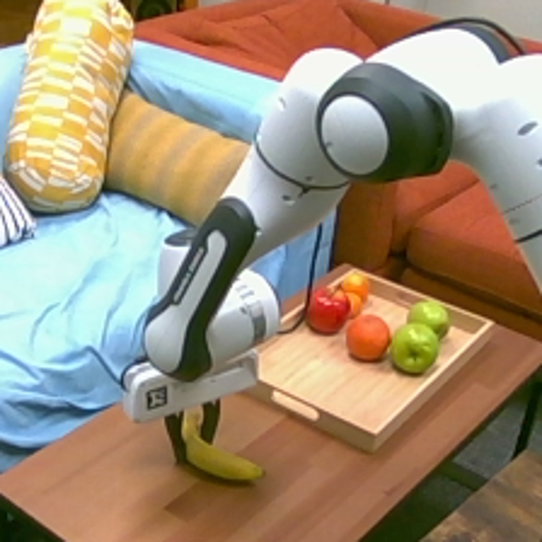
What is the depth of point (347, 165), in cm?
95.3
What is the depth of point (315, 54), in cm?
92.2
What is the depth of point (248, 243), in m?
0.999
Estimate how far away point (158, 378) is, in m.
1.268
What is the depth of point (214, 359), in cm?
110.9
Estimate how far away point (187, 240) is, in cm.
118.4
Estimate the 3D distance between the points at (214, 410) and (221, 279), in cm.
35.5
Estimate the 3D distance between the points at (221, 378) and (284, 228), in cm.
36.1
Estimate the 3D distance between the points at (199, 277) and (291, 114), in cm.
20.5
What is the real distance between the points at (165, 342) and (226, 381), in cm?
23.8
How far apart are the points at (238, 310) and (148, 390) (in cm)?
20.2
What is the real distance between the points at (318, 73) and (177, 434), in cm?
58.5
